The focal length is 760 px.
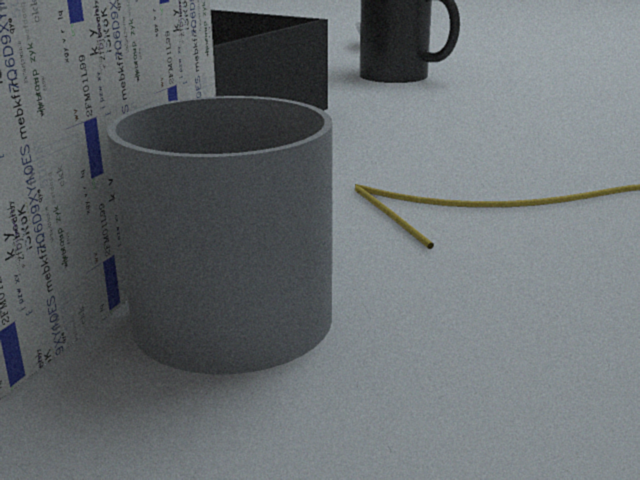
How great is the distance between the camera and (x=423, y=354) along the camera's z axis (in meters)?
0.301

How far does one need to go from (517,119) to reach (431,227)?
0.243m

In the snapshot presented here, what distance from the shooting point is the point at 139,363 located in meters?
0.296

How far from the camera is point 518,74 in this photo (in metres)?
0.775

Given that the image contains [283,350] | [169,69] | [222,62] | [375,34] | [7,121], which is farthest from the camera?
[375,34]

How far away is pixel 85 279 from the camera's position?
31.0 centimetres

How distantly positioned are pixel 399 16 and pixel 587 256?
0.404 meters

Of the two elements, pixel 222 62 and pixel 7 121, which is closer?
pixel 7 121

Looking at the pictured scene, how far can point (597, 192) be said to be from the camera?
45.5 cm

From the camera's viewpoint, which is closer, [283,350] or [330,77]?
[283,350]

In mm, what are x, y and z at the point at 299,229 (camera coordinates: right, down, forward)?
(-8, -4, 278)

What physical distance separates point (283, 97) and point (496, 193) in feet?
0.666

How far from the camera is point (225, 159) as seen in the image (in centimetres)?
25.4

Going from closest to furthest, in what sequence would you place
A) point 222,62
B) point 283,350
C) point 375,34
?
point 283,350
point 222,62
point 375,34

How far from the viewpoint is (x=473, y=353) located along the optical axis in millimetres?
301

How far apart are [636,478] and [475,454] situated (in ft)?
0.162

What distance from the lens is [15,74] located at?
0.258 m

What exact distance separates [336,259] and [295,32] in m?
0.267

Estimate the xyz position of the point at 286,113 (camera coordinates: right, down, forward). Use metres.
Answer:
(-0.014, -0.054, 0.324)

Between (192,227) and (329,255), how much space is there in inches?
2.49

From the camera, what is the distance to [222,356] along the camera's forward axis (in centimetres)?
28.6

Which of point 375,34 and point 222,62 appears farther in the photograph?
point 375,34

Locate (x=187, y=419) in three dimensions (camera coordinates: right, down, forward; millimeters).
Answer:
(-46, 62, 264)
